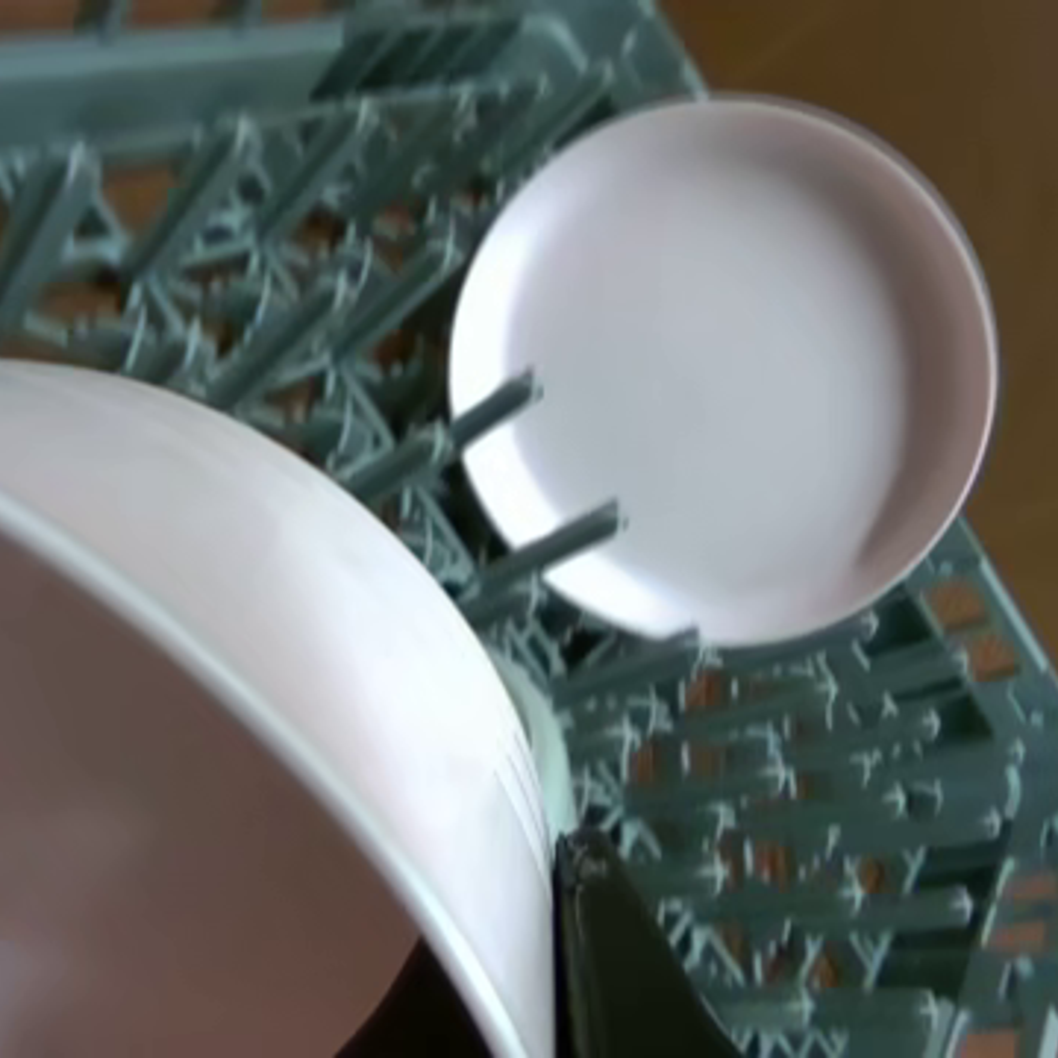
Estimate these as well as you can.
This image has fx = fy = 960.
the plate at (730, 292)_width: 0.184 meters
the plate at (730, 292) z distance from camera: 0.340 meters
